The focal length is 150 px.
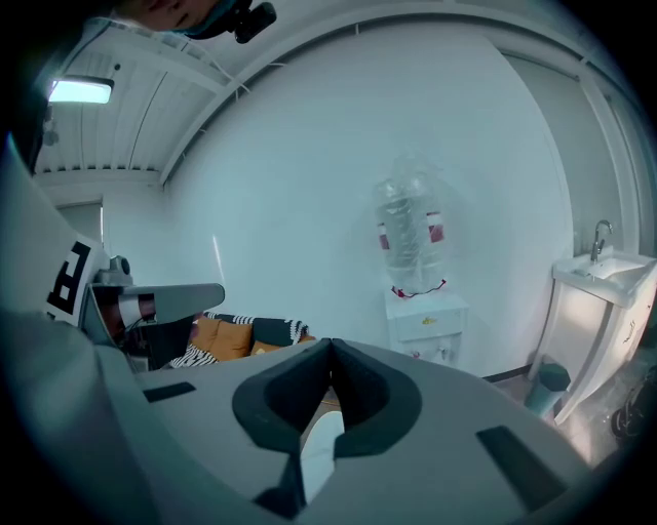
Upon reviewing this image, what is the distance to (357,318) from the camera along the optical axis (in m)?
0.884

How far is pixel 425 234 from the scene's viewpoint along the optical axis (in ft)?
1.505

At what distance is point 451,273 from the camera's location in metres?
0.659

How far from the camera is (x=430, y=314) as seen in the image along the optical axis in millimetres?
458

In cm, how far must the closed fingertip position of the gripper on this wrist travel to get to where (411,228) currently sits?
48.9

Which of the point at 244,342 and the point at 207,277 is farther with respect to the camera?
the point at 207,277

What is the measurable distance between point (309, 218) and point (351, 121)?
0.622 metres

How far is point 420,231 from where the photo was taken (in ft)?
1.519

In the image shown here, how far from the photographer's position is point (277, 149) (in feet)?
2.867

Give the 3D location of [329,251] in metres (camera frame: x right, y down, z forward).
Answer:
(-0.016, -0.071, 0.874)

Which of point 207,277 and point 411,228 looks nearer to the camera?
point 411,228

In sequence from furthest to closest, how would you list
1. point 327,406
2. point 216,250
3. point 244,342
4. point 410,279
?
1. point 216,250
2. point 244,342
3. point 410,279
4. point 327,406

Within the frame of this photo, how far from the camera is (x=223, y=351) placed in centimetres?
103.6

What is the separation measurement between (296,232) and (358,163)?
53.4 cm

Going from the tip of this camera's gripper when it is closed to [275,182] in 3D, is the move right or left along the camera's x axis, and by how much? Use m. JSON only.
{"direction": "left", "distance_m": 0.367}

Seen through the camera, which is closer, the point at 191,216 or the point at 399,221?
the point at 399,221

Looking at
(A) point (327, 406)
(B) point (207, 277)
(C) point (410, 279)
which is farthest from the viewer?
(B) point (207, 277)

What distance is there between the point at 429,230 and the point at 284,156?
0.958 m

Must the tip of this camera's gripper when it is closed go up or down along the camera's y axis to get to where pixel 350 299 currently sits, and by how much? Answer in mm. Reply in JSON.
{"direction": "down", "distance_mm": 155}

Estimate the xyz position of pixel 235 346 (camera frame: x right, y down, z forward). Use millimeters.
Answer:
(-763, 651, 1024)

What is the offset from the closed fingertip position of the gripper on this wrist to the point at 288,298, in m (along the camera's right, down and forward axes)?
(-0.293, 0.190, 0.937)

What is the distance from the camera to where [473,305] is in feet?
2.079

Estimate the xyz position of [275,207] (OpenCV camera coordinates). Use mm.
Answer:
(-372, -375, 954)

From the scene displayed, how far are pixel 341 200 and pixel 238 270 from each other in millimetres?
1010

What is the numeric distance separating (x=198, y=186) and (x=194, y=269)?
0.970m

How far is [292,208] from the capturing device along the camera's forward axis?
910 millimetres

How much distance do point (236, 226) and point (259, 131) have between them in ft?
2.535
